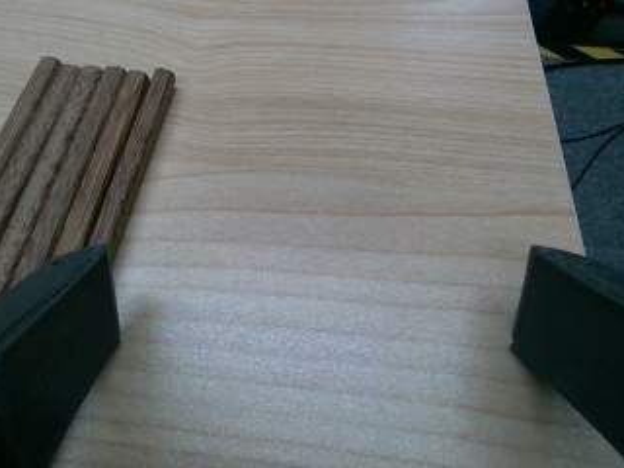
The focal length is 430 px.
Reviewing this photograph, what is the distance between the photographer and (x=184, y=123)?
12.3 cm

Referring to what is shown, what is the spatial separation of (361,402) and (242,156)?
7.1 cm

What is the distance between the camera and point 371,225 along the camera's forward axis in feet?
0.367

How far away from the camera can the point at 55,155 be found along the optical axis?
0.107 meters

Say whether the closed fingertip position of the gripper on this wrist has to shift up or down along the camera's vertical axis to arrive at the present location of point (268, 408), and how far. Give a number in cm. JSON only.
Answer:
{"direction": "down", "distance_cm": 3.1}

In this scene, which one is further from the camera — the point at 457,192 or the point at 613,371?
the point at 457,192

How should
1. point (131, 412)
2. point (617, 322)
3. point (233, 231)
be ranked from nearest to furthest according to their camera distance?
point (617, 322), point (131, 412), point (233, 231)

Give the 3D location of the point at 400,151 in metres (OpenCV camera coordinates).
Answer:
(0.025, -0.024, 0.123)

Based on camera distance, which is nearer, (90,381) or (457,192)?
(90,381)

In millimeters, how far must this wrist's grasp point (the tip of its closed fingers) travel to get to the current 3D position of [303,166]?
26

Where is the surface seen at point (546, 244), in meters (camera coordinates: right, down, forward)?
(0.060, 0.003, 0.112)

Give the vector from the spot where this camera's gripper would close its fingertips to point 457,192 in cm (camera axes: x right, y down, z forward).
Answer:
(4.0, -1.8, 0.6)

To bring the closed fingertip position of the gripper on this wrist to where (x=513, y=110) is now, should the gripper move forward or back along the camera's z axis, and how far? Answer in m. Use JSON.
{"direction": "forward", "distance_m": 0.020}

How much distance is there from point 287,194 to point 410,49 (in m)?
0.070

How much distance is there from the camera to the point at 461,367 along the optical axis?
9.7 cm

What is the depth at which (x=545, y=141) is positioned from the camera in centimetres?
12.8

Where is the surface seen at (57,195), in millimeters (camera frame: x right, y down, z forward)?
(-64, -10, 102)

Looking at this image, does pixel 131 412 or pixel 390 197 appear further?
pixel 390 197

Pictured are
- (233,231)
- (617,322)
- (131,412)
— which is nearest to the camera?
(617,322)

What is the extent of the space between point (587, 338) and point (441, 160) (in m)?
0.065

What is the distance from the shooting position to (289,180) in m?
0.116

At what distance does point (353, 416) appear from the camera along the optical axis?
9.1 centimetres

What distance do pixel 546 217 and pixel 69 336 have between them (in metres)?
0.115

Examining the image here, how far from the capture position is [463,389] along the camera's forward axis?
9.5 centimetres

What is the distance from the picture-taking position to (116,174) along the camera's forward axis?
4.21 inches

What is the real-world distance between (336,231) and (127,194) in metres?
0.054

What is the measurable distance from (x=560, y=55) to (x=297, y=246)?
45.62 inches
